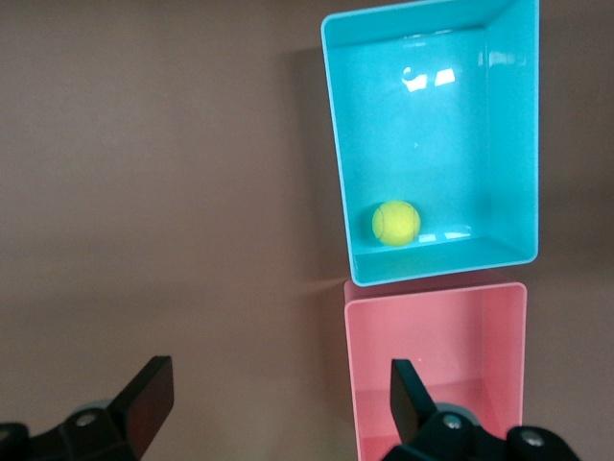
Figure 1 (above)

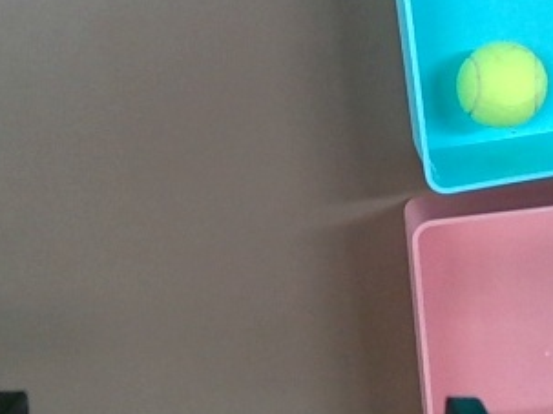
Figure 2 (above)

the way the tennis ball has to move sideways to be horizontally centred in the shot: left.
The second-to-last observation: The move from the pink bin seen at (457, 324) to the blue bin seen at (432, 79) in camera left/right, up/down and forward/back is 69mm to the left, 364mm up and 86mm back.
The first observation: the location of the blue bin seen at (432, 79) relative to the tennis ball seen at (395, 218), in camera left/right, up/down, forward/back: 52mm to the right, 195mm up and 2mm forward
